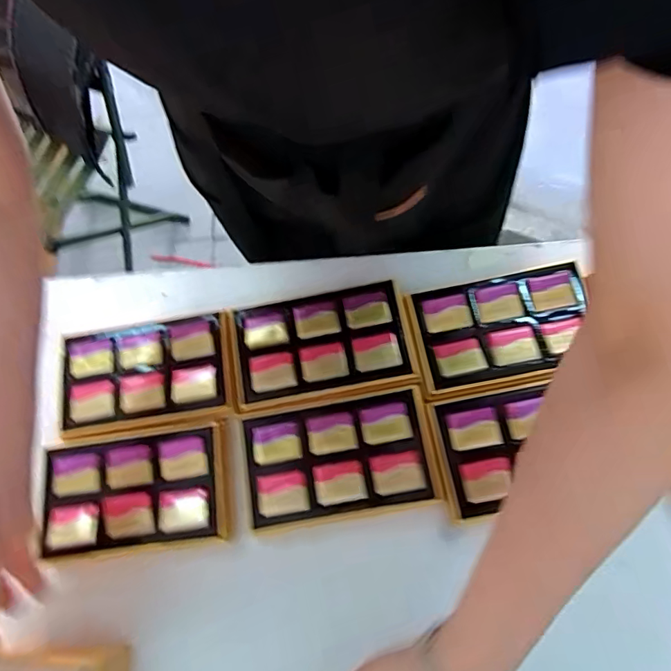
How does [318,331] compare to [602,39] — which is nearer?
[602,39]

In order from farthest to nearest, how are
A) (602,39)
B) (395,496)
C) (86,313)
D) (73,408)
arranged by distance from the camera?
(86,313) > (73,408) > (395,496) > (602,39)

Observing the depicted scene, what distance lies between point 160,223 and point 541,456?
140.1 centimetres

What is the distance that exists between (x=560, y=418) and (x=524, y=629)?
113 mm

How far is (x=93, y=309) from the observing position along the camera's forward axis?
52.3 centimetres

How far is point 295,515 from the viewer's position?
0.413m

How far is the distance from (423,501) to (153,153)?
1.045 meters

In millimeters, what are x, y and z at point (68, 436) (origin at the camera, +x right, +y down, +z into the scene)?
(-245, 92, 447)

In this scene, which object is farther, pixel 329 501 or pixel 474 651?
pixel 329 501

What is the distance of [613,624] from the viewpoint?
431 mm

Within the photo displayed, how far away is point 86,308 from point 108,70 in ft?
2.317

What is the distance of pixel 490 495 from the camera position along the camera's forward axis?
0.406m

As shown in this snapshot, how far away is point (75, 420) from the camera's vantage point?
0.452 m

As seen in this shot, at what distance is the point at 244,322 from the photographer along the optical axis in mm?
474

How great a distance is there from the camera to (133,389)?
0.460m

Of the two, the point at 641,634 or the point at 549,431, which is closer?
the point at 549,431

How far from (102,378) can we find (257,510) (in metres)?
0.198

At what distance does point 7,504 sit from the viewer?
321 mm

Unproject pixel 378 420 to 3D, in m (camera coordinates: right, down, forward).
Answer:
(0.038, 0.076, 0.434)

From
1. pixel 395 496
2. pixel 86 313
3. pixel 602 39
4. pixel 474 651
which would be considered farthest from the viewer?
pixel 86 313

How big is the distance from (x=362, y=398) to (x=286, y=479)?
0.098 meters

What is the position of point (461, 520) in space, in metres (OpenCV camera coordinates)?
(0.104, 0.152, 0.402)

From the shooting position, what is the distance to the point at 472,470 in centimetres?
41.8
